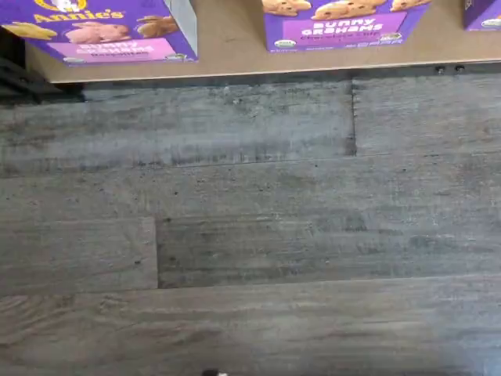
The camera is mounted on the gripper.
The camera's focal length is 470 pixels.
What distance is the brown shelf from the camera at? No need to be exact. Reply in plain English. 493 mm.
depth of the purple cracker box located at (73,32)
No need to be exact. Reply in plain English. Close to 388 mm.
